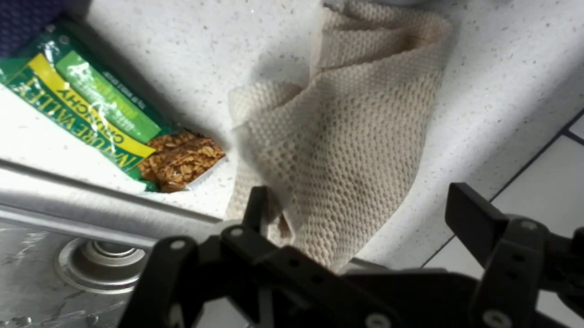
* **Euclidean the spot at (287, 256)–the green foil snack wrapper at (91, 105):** 13.1 centimeters
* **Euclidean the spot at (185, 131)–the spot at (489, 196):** 28.1 centimeters
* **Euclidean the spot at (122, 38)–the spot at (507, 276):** 18.7 centimeters
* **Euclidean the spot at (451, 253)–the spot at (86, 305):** 47.1 centimeters
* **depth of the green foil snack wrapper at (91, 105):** 16.3 centimeters
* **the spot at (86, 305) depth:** 45.6 centimeters
